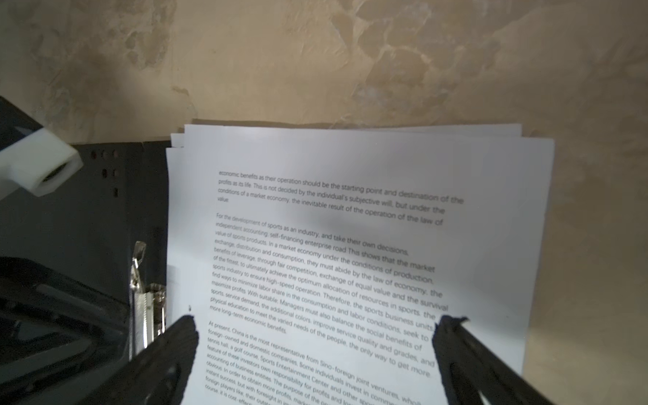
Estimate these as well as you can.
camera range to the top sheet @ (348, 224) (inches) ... 5.7
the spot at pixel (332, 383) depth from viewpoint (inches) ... 6.0
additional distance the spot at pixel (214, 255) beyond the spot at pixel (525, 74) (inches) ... 2.4
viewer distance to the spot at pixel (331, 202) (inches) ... 5.8
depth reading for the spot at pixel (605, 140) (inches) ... 4.3
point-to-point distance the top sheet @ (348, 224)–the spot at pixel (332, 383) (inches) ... 3.6
